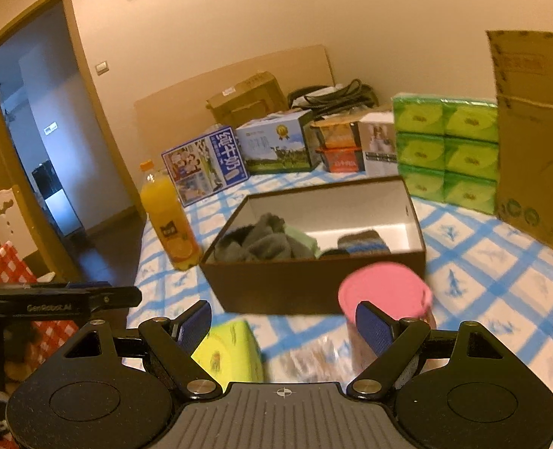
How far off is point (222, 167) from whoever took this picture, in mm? Looks like 1039 mm.
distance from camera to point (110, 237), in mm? I'd estimate 2512 mm.
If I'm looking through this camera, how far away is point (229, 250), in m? Roughly 0.499 m from the viewpoint.
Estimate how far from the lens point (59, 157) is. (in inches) It's 91.5 in away.
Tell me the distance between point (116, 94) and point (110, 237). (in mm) Best guess: 1562 mm.
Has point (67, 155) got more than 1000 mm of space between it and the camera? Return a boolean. True
